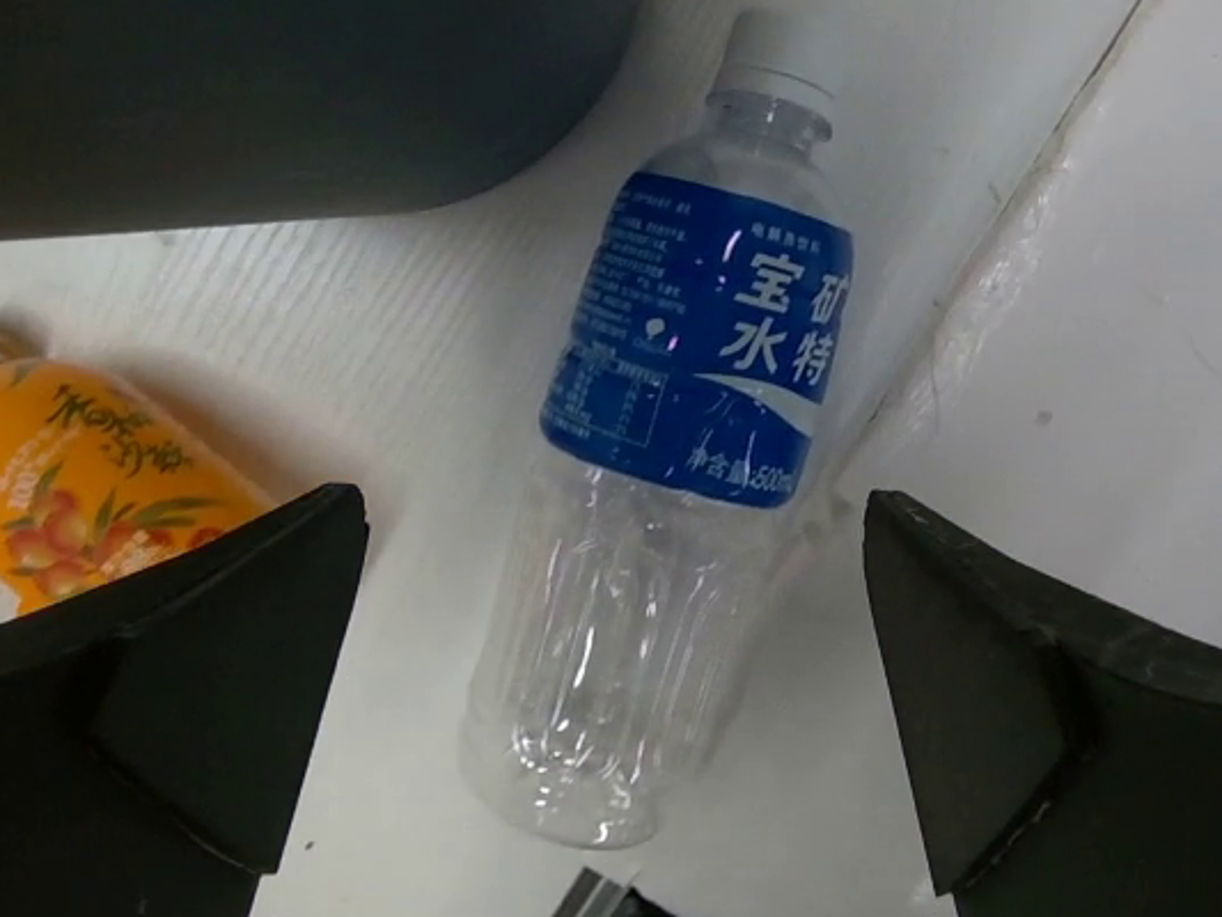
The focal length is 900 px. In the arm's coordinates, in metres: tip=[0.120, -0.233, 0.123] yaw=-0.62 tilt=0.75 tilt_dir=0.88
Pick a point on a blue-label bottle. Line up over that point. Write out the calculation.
Blue-label bottle: pixel (693, 390)
Spot straight below the gripper: (604, 448)
Offset right in the image ≈ 0.020 m
Offset up in the image ≈ 0.014 m
Image right, in the arm's axes = (cos(yaw), sin(yaw)) = (cos(-0.62), sin(-0.62)) = (0.814, -0.581)
Image up, in the arm's axes = (-sin(yaw), cos(yaw)) = (0.581, 0.814)
Move = offset right × image right + offset up × image up = 0.020 × (0.814, -0.581) + 0.014 × (0.581, 0.814) = (0.024, 0.000) m
Goal = tip + move = (0.120, -0.233) + (0.024, 0.000) = (0.144, -0.233) m
Distance to move = √(0.024² + 0.000²) = 0.024 m
Already lined up (within 0.02 m)? 0.024 ≥ 0.02, so no
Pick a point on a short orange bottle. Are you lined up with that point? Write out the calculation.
Short orange bottle: pixel (63, 496)
Spot straight below the gripper: (604, 448)
Offset right in the image ≈ -0.121 m
Offset up in the image ≈ -0.009 m
Image right, in the arm's axes = (cos(yaw), sin(yaw)) = (cos(-0.62), sin(-0.62)) = (0.814, -0.581)
Image up, in the arm's axes = (-sin(yaw), cos(yaw)) = (0.581, 0.814)
Move = offset right × image right + offset up × image up = -0.121 × (0.814, -0.581) + (-0.009) × (0.581, 0.814) = (-0.104, 0.063) m
Goal = tip + move = (0.120, -0.233) + (-0.104, 0.063) = (0.016, -0.170) m
Distance to move = √((-0.104)² + 0.063²) = 0.122 m
Lined up (within 0.02 m)? 0.122 ≥ 0.02, so no
